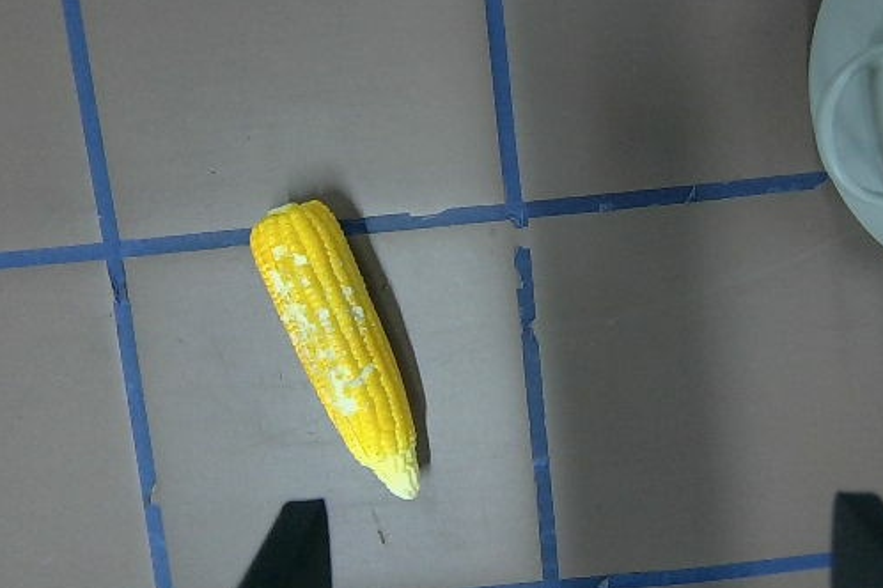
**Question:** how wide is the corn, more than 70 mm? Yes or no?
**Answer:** No.

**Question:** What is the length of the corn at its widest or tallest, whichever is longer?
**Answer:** It's 187 mm long.

